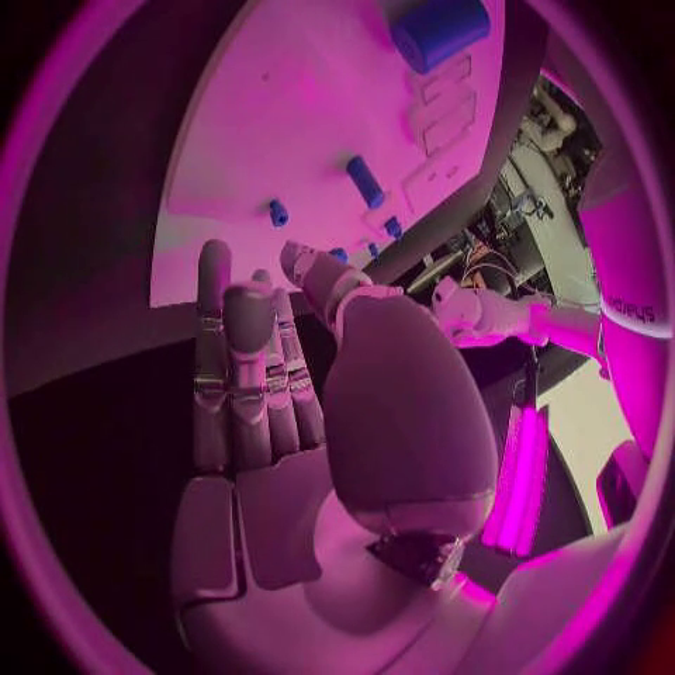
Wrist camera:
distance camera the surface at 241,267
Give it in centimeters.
About 18.7cm.

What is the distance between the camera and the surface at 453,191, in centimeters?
Approximately 28.7cm.

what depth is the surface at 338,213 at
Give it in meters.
I'd estimate 0.202m.

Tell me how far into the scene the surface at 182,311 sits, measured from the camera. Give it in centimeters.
I'd estimate 18.5cm.

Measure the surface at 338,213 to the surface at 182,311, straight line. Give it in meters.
It comes to 0.210m.

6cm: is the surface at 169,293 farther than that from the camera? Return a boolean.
True

